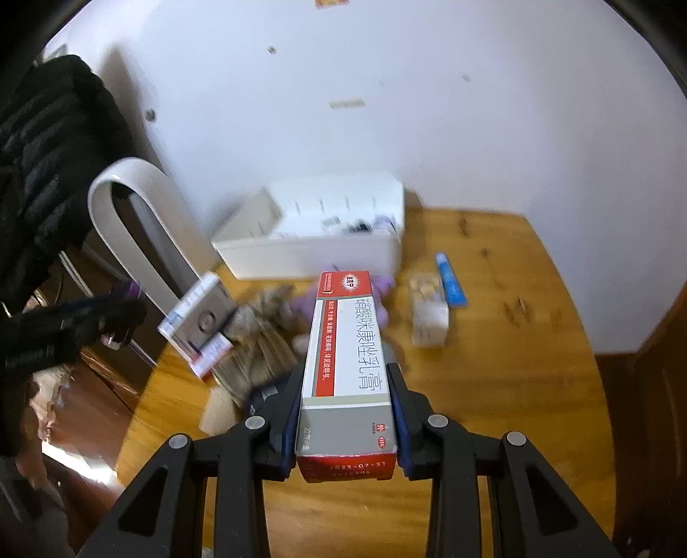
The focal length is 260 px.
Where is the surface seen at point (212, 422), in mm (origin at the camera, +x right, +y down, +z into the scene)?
(-151, 139, 249)

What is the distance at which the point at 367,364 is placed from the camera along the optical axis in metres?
0.106

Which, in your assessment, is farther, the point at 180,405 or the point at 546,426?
the point at 180,405

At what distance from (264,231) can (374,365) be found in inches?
20.35

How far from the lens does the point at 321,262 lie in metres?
0.394

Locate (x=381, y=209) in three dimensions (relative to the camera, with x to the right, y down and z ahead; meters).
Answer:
(0.078, -0.196, 0.547)

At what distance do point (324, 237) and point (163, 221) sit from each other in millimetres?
290

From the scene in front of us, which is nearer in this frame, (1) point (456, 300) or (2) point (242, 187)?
(1) point (456, 300)

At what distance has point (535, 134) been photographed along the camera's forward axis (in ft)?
1.148

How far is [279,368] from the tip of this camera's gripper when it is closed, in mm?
156

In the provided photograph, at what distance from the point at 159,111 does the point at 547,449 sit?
981 mm

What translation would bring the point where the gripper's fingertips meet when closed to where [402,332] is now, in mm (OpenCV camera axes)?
(70, 4, 197)

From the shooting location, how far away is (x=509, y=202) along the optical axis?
47.9cm

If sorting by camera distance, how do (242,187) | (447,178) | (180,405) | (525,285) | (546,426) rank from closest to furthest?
(546,426), (180,405), (525,285), (447,178), (242,187)

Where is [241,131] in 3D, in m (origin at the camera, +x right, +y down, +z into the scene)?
(-0.235, -0.378, 0.472)

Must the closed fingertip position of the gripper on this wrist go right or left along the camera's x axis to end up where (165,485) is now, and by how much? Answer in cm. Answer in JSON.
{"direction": "left", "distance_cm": 4.8}

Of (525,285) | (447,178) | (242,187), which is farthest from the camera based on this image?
(242,187)

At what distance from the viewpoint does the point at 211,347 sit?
0.338 metres

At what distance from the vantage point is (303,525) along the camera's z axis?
0.183m

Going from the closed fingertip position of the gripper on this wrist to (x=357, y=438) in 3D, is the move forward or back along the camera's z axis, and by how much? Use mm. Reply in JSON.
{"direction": "back", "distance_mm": 51}

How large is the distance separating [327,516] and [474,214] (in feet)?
1.896

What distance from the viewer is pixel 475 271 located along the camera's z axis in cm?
38.0

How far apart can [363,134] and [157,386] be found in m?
0.582

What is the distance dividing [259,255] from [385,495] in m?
0.370

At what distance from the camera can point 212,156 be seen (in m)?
0.523

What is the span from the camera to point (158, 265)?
0.770 metres

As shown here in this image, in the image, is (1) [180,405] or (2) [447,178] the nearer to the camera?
(1) [180,405]
